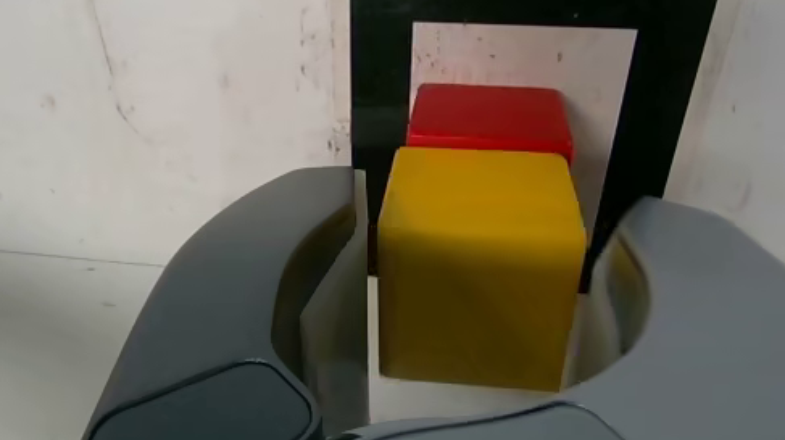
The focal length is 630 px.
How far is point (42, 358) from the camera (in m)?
0.28
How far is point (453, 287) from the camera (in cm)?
11.7
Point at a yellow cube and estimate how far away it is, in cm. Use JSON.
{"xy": [479, 229], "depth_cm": 11.6}
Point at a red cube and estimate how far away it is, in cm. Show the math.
Location: (453, 115)
Endpoints: (412, 110), (568, 126)
Apparent size = sqrt((568 - 412)**2 + (126 - 110)**2) = 157 px
Actual size ~ 4.0 cm
Distance = focal length * actual size / apparent size = 630 * 4.0 / 157 = 16.1 cm
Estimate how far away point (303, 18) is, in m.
0.18
